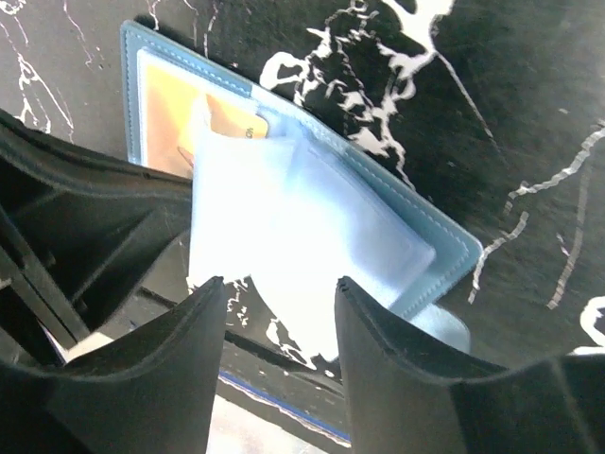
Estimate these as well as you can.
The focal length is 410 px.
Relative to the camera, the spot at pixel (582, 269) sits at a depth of 14.8 cm.
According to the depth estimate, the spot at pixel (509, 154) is 13.2 cm from the camera.
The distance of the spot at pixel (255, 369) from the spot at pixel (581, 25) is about 31.0 cm.
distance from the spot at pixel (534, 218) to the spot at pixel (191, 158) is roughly 14.0 cm
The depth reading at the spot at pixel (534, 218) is 14.3 cm.
